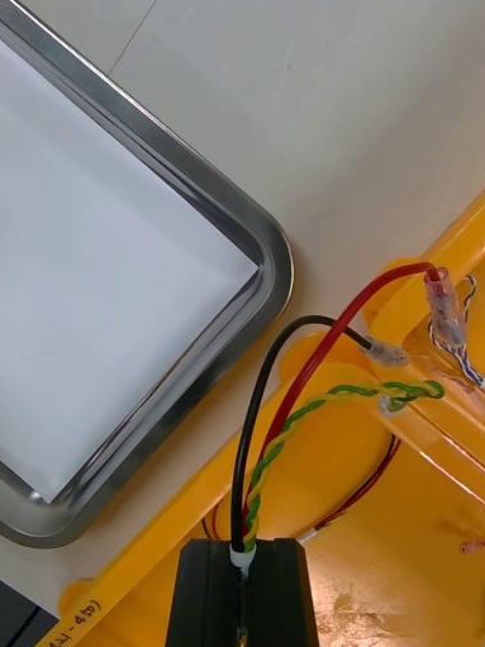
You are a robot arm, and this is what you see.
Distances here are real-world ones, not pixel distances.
pixel (389, 118) ↔ pixel (223, 75) distance:
0.086 metres
depth at pixel (389, 118):
0.247 metres
pixel (415, 179) distance from lens:
0.255 metres
